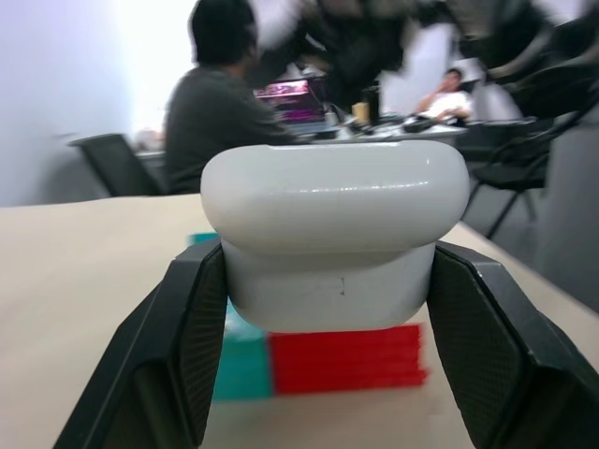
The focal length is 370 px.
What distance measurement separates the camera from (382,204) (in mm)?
71

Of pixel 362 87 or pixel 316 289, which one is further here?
pixel 362 87

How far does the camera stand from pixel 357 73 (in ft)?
0.848

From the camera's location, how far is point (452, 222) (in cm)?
7.5

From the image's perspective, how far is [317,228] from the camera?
0.239 ft

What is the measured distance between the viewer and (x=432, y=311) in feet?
0.300

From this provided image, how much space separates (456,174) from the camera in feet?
0.246

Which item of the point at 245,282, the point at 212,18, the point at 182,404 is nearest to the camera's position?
the point at 182,404

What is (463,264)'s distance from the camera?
7.8 centimetres

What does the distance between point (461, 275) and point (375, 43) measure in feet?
0.722

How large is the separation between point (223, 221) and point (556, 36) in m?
0.369

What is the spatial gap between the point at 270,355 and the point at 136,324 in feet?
0.392

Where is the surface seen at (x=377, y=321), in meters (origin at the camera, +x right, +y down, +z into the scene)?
(0.019, 0.023, 0.088)

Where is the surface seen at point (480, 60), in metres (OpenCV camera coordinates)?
(0.162, -0.147, 0.320)

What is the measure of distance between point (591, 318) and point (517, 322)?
0.813ft

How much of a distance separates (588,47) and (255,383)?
1.257 ft

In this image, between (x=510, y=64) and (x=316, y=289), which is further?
(x=510, y=64)

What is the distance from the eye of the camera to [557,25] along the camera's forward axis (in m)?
0.305

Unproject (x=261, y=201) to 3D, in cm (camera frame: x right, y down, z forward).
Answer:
(-0.7, -0.5, 7.1)

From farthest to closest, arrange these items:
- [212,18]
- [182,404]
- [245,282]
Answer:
[212,18], [245,282], [182,404]

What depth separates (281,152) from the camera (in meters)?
0.078

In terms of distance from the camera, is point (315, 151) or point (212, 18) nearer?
point (315, 151)

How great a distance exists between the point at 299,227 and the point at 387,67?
9.01 inches
